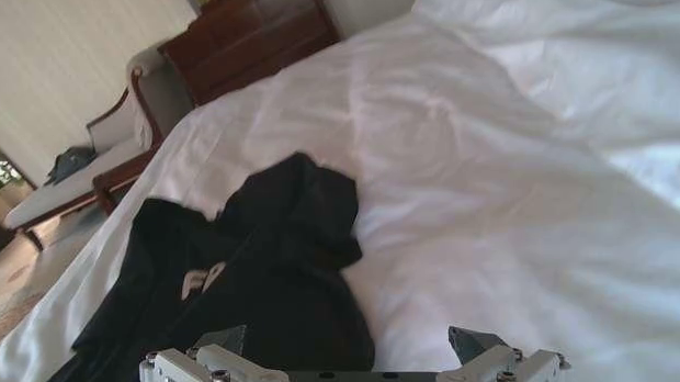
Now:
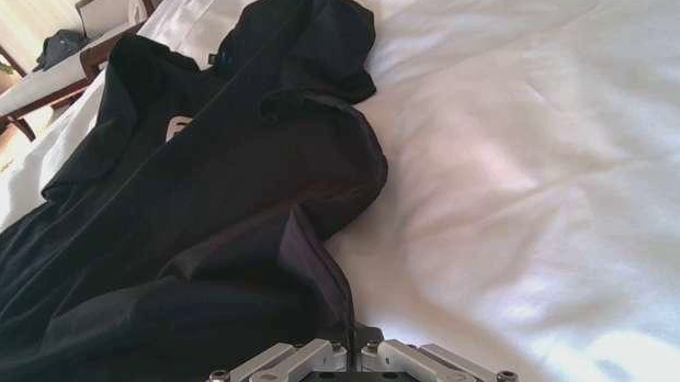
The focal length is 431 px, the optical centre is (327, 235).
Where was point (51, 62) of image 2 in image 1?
[60, 175]
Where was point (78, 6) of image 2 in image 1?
[88, 125]
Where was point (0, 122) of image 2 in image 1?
[8, 232]
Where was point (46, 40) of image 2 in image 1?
[58, 157]
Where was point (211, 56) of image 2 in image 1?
[218, 213]
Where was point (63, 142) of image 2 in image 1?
[86, 289]
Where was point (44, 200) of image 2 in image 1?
[73, 355]
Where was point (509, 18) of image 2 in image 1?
[465, 194]
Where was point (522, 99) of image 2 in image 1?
[477, 286]
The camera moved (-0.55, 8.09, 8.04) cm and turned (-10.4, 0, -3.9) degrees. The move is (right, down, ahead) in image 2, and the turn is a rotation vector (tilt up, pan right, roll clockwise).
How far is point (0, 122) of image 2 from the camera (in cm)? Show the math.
Same point in image 1: (8, 232)
Lens distortion: small
Corrected for the turn = (8, 232) rotated by (10.4, 0, 3.9) degrees = (4, 130)
Shift in y = 130 - 122 = 8 px, too small to triangulate
Estimated depth ≈ 430.0 cm
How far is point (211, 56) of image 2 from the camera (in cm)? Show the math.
Same point in image 1: (218, 213)
Lens distortion: small
Corrected for the turn = (218, 213) rotated by (10.4, 0, 3.9) degrees = (219, 125)
Shift in y = 125 - 56 = 69 px
Pixels from centre = 125 - 235 = -110 px
Depth = (focal length * move down - pixels from centre * move ahead) / shift = (431 * 8.09 - (-110) * 8.04) / 69 = (3486.79 - (-884.4)) / 69 = 4371.19 / 69 = 63.4 cm
